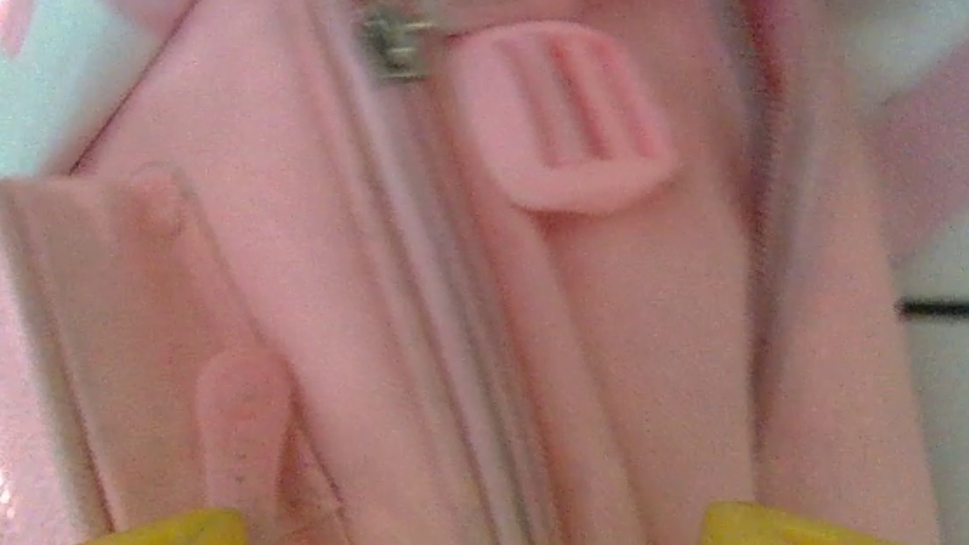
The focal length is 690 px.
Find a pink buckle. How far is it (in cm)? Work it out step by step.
Location: (565, 122)
Edges: (521, 25), (608, 213)
Size in pixels = √((608 - 521)² + (213 - 25)²) = 207 px
Real size ≈ 3.3 cm
Depth = focal length · real size / size in pixels = 690 · 3.3 / 207 = 11.0 cm
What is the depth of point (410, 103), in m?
0.097
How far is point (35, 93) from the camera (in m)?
0.135
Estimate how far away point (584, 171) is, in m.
0.106
